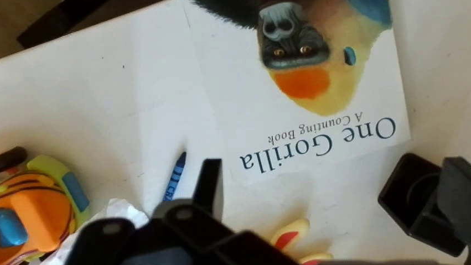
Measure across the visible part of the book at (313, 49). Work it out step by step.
Physical size: about 15.7 cm
Edges: (203, 77), (392, 30)
Size in pixels = sqrt((392 - 203)^2 + (77 - 30)^2) = 195 px
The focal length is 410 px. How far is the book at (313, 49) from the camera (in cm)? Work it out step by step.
Distance = focal length * physical size / size in pixels = 410 * 15.7 / 195 = 33.0 cm
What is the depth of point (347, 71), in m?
0.331
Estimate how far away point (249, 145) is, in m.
0.339
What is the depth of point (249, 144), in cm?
33.8
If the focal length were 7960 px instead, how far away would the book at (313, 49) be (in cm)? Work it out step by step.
Distance = focal length * physical size / size in pixels = 7960 * 15.7 / 195 = 640.9 cm
